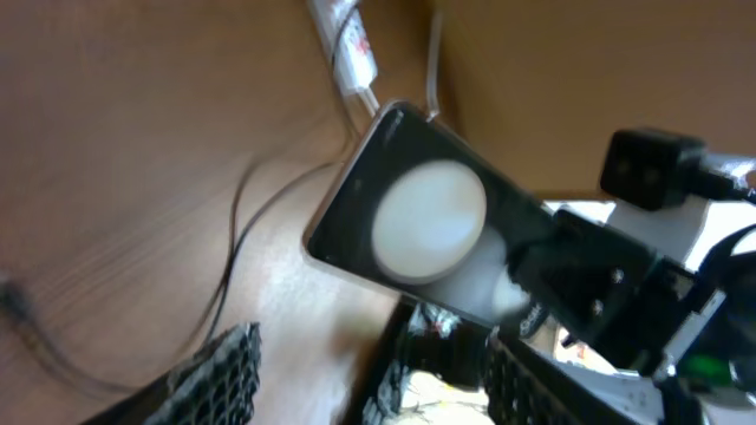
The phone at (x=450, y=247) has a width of 70 millimetres.
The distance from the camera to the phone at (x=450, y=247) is 178 millimetres.
